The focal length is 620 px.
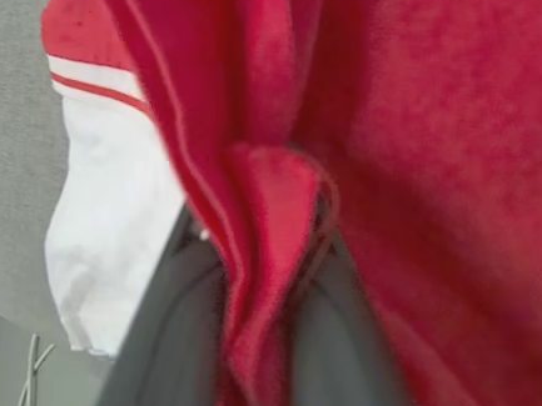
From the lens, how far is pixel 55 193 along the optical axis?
29.8 centimetres

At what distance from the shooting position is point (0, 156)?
1.115 feet

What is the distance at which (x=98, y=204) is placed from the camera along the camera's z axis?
9.26 inches

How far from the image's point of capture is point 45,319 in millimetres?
305
